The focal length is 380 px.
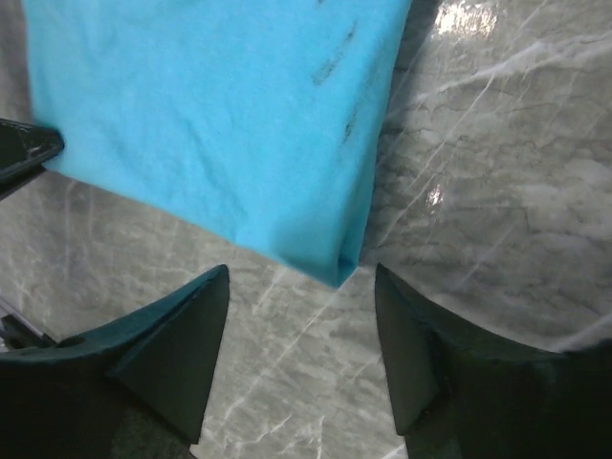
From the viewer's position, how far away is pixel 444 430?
0.226 ft

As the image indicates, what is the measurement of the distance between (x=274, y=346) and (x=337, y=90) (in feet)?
0.503

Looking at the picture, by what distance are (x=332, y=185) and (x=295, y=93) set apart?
1.43 inches

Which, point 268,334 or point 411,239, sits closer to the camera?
point 411,239

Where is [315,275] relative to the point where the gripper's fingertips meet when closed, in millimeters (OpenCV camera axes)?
(6, 2, 8)

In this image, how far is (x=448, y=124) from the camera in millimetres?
130

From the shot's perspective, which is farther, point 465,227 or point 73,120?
point 73,120

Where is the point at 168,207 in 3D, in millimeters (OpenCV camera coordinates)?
(-77, -11, 200)

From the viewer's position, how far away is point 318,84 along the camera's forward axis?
13.0cm

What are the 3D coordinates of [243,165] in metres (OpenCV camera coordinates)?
(-0.031, -0.027, 0.165)

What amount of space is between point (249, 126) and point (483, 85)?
0.089 metres

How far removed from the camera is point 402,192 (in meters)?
0.148

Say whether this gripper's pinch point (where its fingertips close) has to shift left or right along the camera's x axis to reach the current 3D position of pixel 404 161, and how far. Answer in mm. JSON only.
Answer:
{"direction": "right", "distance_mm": 40}

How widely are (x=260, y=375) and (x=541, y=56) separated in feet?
0.716

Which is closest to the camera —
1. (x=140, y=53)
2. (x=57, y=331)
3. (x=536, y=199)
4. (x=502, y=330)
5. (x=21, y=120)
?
(x=536, y=199)

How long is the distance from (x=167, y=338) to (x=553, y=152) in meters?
0.123

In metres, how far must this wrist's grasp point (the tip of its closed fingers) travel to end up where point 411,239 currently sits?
0.047

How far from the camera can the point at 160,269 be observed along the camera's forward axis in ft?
0.843

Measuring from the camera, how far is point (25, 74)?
0.265 m

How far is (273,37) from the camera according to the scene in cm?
13.8

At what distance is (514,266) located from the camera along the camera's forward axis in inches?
5.31

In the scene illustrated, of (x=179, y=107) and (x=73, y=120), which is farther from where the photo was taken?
(x=73, y=120)

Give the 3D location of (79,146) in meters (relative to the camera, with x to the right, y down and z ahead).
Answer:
(-0.138, -0.048, 0.220)

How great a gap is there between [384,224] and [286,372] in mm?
120

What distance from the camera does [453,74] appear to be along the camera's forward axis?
0.407ft

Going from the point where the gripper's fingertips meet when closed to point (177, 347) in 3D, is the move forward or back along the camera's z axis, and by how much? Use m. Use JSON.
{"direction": "back", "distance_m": 0.057}

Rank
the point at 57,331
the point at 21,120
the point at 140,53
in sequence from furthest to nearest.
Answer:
1. the point at 57,331
2. the point at 21,120
3. the point at 140,53
